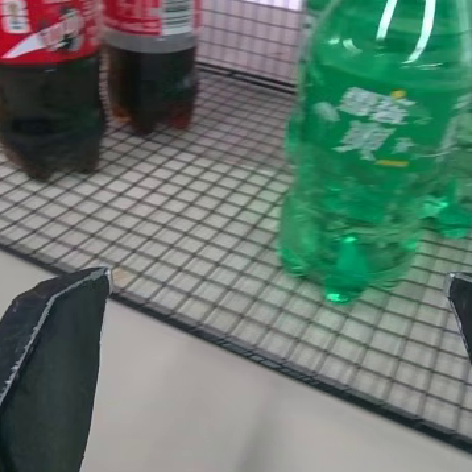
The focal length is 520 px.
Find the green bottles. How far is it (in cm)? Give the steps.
Location: (386, 135)
Endpoints: (299, 93), (463, 115)
Size in the image = sqrt((463 - 299)^2 + (115 - 93)^2) = 165 px
True size ≈ 6.0 cm
Distance = focal length * true size / size in the image = 520 * 6.0 / 165 = 18.9 cm
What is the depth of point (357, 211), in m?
0.208
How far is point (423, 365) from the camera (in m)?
0.208
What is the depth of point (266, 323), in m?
0.221
